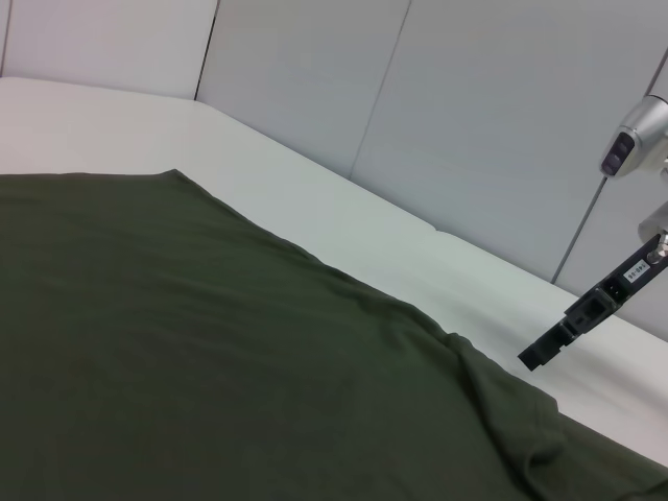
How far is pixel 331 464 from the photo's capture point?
15.26 inches

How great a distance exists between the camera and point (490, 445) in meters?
0.46

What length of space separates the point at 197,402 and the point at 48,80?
2.590ft

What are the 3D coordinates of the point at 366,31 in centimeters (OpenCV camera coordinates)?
(6.4, -35.7, 102.2)

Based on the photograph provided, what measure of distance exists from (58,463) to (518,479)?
292mm

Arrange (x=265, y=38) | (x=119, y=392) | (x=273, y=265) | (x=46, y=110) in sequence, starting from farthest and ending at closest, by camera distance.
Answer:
(x=265, y=38) > (x=46, y=110) > (x=273, y=265) > (x=119, y=392)

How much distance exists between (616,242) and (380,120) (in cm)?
40.1

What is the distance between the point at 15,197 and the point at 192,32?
0.68 meters

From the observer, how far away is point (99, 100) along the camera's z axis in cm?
100.5

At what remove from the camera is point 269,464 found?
37.0cm

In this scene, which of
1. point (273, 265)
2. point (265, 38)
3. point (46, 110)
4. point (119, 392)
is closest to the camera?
point (119, 392)

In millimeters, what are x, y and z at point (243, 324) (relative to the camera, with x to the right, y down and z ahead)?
(-67, 56, 510)

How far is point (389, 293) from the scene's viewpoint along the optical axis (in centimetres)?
67.3

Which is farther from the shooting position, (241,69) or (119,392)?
(241,69)

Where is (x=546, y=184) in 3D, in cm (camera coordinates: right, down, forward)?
(30.7, -9.9, 89.5)

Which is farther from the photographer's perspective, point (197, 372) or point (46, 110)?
point (46, 110)

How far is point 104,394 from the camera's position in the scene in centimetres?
38.1

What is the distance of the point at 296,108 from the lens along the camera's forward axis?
1.12 m

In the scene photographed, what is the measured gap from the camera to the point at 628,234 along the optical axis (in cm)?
84.5

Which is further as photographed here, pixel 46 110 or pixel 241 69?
pixel 241 69

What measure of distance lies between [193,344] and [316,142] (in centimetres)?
70.7

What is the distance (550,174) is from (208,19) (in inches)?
26.93

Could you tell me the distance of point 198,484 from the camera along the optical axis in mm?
339
